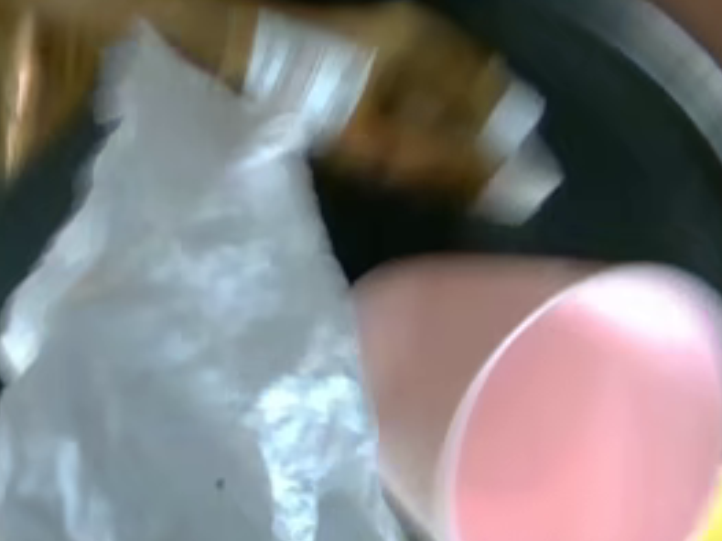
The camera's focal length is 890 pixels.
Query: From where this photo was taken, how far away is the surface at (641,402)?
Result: 8.3in
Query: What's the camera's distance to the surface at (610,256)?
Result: 11.5in
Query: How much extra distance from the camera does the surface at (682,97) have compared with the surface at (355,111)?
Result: 3.2in
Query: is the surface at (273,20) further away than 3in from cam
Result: Yes
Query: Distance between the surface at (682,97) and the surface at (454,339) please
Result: 5.3in
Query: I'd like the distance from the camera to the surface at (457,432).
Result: 6.6in
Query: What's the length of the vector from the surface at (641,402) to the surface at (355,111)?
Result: 3.7in
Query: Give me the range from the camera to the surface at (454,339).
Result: 7.4in
